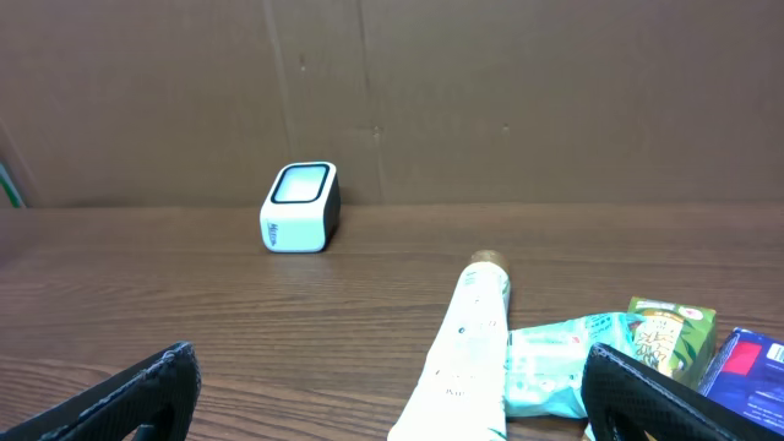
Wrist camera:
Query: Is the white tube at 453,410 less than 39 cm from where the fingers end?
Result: yes
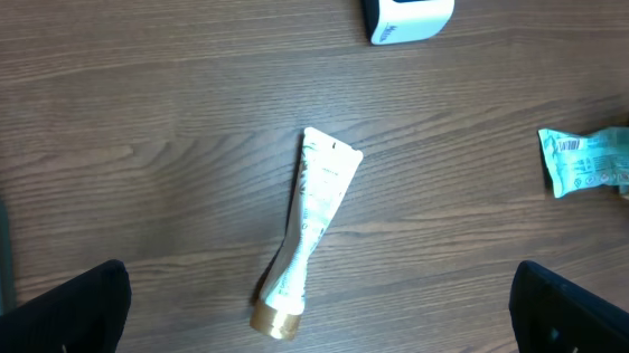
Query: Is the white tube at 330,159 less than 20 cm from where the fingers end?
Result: no
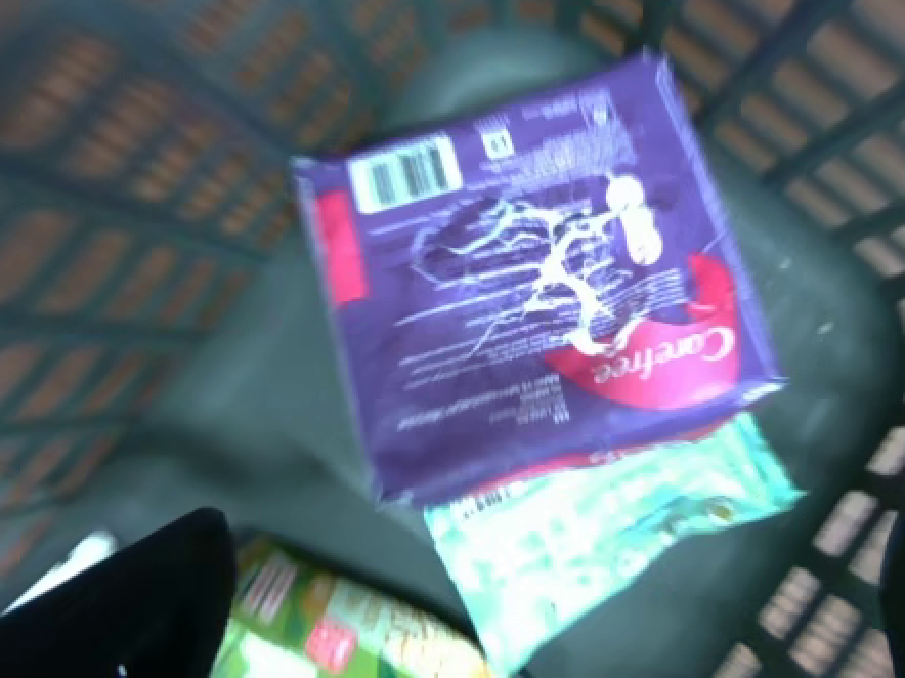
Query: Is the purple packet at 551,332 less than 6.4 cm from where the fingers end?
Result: no
